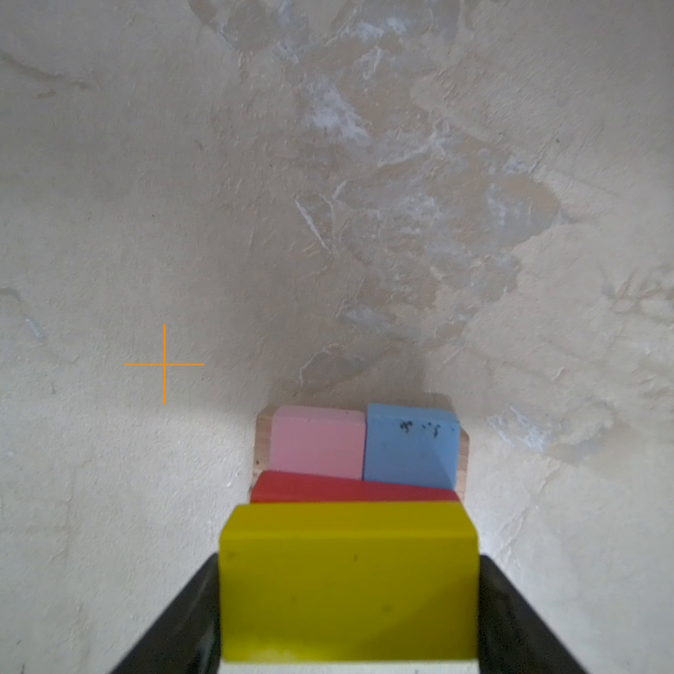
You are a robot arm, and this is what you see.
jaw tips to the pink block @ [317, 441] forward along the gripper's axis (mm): 28
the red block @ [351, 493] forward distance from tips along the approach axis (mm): 15
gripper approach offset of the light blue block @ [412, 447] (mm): 27
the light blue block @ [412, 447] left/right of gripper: right
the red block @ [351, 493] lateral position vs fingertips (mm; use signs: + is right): 1
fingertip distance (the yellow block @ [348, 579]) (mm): 8
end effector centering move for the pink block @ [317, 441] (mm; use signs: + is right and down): -9, -5
